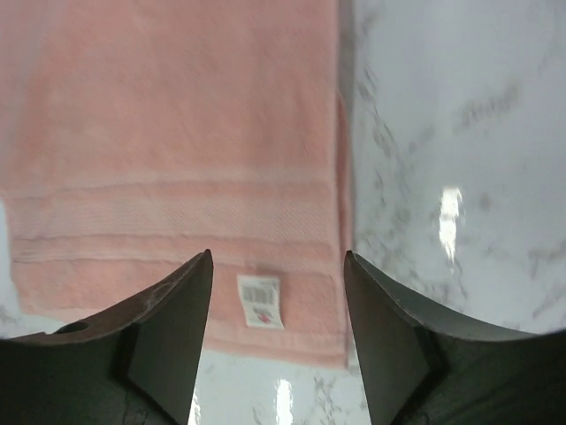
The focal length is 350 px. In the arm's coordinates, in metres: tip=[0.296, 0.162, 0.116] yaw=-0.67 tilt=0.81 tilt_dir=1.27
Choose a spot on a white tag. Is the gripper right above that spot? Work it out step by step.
White tag: pixel (263, 302)
Spot straight below the gripper: (327, 226)
Error right in the picture ≈ -0.046 m
Error up in the picture ≈ -0.057 m
Picture right, in the arm's axes = (cos(yaw), sin(yaw)) = (cos(-0.67), sin(-0.67)) = (0.784, -0.621)
Picture up, in the arm's axes = (-sin(yaw), cos(yaw)) = (0.621, 0.784)
Move = error right × picture right + error up × picture up = -0.046 × (0.784, -0.621) + (-0.057) × (0.621, 0.784) = (-0.071, -0.016) m
New position = tip + move = (0.296, 0.162) + (-0.071, -0.016) = (0.225, 0.146) m
Length of the move = √((-0.071)² + (-0.016)²) = 0.073 m
Lined up (within 0.02 m)? 0.073 ≥ 0.02, so no
